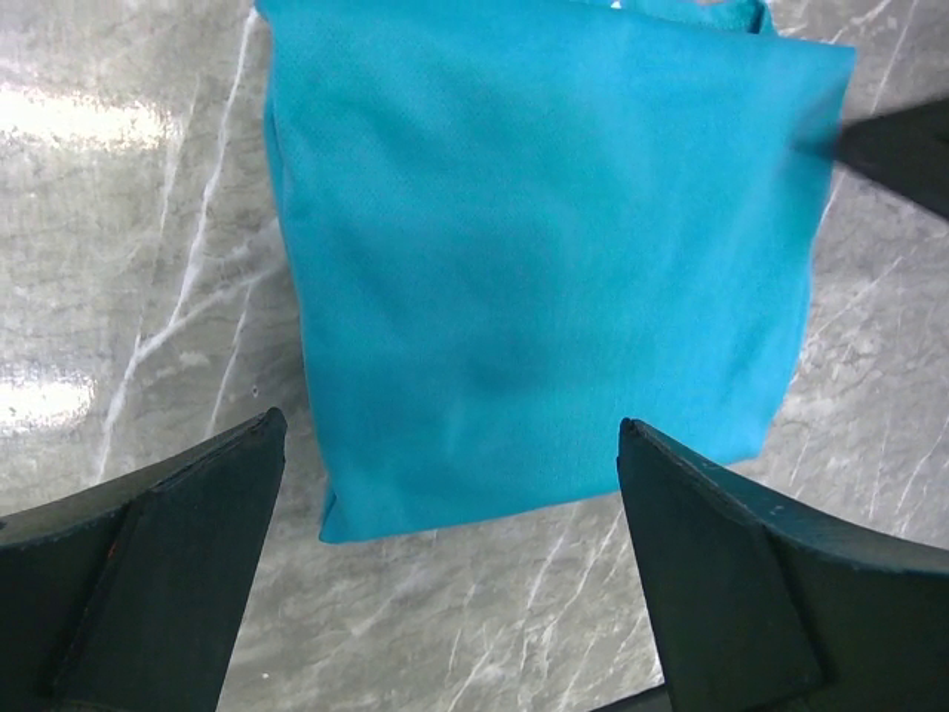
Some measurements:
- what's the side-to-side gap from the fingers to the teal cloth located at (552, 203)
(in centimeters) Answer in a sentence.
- In the left-right direction, the teal cloth is displaced from the claw by 3.4 centimeters right.
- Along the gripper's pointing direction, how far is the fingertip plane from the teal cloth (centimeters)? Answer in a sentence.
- Along the tool axis, the teal cloth sits beyond the tool tip by 10.2 centimeters.
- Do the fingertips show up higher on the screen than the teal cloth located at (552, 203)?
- No.
